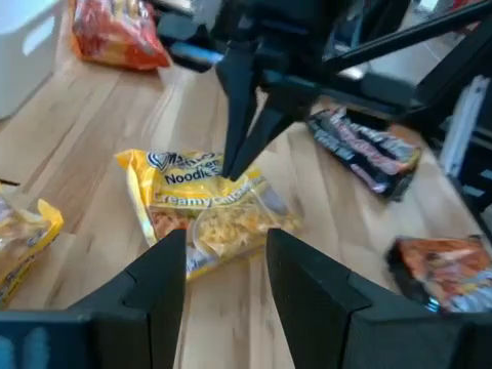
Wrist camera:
Prompt: If the yellow ramen packet @ <227, 210> tows the dark Maruchan noodle packet @ <375, 153> behind it, which way is the pair heading in the image, right or left?
Response: Left

Prompt: Rotate the picture 270 degrees clockwise. Does the dark Maruchan noodle packet @ <375, 153> end up above or below the yellow ramen packet @ <227, 210>?
Response: Above

Prompt: Towing the yellow ramen packet @ <227, 210> and the dark Maruchan noodle packet @ <375, 153> away from the lens together, is the yellow ramen packet @ <227, 210> the trailing one?
Response: Yes

Prompt: If a fog effect that thickens with distance were added to this image, which of the dark Maruchan noodle packet @ <375, 153> or the yellow ramen packet @ <227, 210> would look more washed out?
Response: The dark Maruchan noodle packet

